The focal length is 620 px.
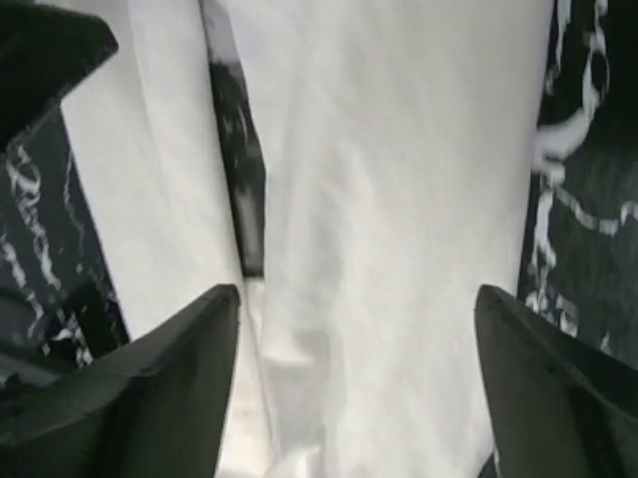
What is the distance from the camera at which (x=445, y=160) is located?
0.209 m

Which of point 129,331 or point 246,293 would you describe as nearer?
point 246,293

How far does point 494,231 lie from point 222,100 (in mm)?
122

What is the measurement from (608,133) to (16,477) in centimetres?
17.6

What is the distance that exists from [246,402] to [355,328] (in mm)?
85

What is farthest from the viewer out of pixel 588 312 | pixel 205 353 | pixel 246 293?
pixel 246 293

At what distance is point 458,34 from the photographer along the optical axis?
18.9 centimetres

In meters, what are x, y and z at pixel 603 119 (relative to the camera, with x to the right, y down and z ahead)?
(0.086, -0.036, 0.180)

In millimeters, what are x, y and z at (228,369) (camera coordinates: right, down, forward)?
(-21, 30, 145)

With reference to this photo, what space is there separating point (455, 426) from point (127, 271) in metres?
0.182

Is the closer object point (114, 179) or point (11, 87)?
point (11, 87)

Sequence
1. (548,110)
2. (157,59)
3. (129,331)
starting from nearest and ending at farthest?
1. (548,110)
2. (157,59)
3. (129,331)

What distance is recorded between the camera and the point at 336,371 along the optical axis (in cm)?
28.3

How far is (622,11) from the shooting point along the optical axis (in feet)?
0.540

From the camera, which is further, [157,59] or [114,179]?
[114,179]

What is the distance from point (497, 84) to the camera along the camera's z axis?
0.617ft

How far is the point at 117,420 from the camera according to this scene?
3.20 inches

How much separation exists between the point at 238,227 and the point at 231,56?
7.7 centimetres

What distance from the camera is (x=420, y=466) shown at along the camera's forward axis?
0.266 m

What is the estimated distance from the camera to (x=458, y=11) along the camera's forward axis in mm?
186

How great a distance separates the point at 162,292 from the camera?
1.074 feet

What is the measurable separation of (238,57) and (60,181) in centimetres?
14.6

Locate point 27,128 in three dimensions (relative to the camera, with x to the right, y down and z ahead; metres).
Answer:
(-0.090, -0.034, 0.197)
